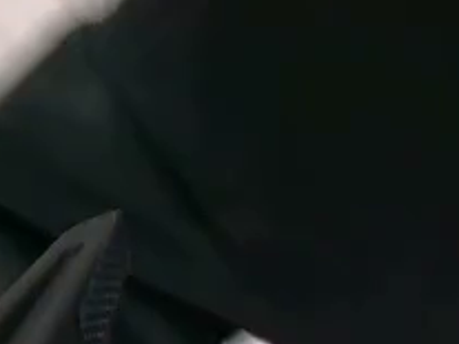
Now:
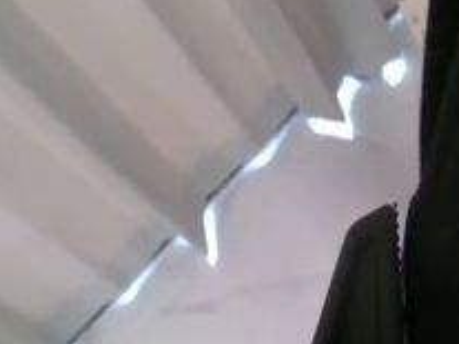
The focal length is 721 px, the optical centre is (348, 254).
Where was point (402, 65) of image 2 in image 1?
hidden
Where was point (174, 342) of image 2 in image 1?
out of view
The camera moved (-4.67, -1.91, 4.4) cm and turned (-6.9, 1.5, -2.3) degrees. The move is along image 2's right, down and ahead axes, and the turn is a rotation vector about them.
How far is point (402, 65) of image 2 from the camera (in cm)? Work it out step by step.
Same point in image 1: hidden, so can't triangulate
Depth ≈ 158.4 cm
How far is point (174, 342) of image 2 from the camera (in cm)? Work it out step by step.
Same point in image 1: out of view, so can't triangulate
Depth ≈ 145.1 cm
